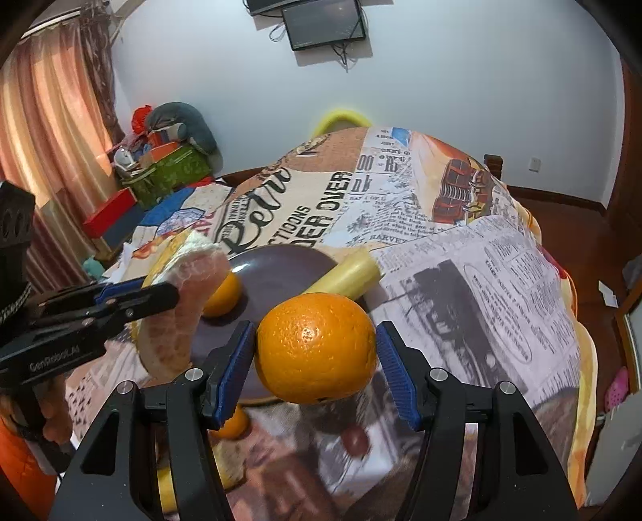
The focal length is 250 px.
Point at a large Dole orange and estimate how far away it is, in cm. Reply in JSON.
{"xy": [315, 342], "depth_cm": 10.3}
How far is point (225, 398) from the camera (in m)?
0.07
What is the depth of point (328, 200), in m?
0.43
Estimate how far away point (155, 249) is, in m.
0.42
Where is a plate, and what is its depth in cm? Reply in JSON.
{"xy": [275, 273], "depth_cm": 29.1}
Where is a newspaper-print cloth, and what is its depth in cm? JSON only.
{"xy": [469, 290], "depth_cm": 22.5}
